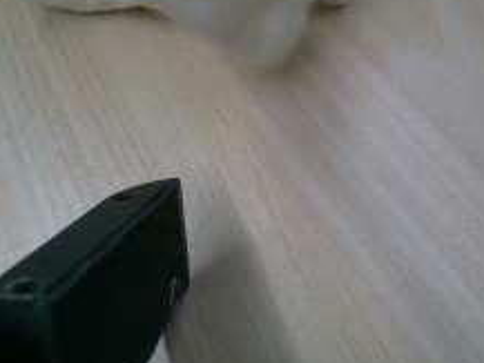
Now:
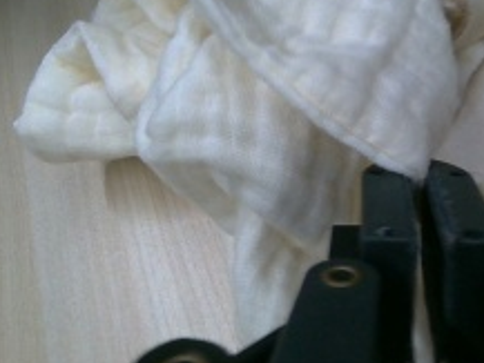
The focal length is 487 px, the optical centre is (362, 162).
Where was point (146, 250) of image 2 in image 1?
[14, 111]
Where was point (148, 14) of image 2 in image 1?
out of view
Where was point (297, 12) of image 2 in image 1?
out of view
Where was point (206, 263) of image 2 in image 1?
[93, 119]
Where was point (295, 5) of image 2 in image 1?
out of view
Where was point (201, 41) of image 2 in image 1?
out of view
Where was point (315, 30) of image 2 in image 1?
out of view
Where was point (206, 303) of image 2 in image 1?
[94, 160]
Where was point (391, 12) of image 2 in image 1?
out of view
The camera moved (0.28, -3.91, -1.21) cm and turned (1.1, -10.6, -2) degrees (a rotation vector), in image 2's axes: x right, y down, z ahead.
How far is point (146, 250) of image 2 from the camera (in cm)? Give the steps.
Same point in image 1: (14, 111)
Lens distortion: small
Corrected for the turn = (14, 111) rotated by (-1.1, 10.6, 2) degrees = (137, 116)
Shift in y = 116 - 250 = -134 px
Pixels from centre = 116 - 162 = -46 px
Depth = (focal length * move down - pixels from centre * move ahead) / shift = (487 * (-3.91) - (-46) * (-1.21)) / (-134) = (-1904.17 - 55.66) / (-134) = -1959.83 / (-134) = 14.6 cm
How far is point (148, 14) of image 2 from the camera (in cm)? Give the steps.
Same point in image 1: out of view, so can't triangulate
Depth by eye: about 12.1 cm
